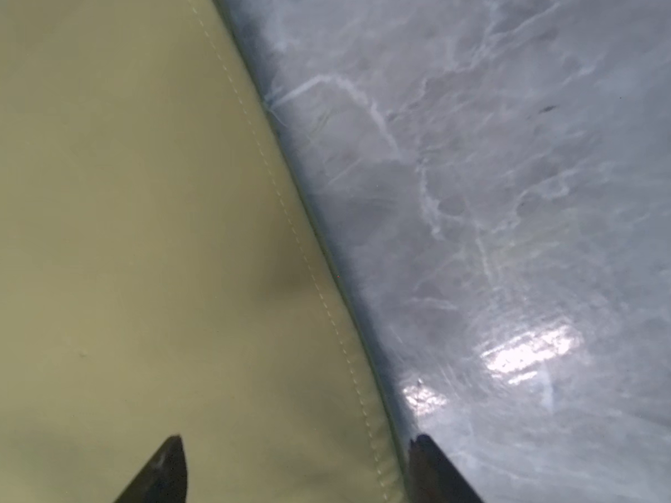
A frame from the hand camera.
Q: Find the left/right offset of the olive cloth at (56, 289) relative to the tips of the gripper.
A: The off-center distance of the olive cloth at (56, 289) from the gripper centerline is 9.8 centimeters left.
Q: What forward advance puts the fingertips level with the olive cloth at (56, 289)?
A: The gripper's remaining advance to be level with the olive cloth at (56, 289) is 7.0 centimeters.
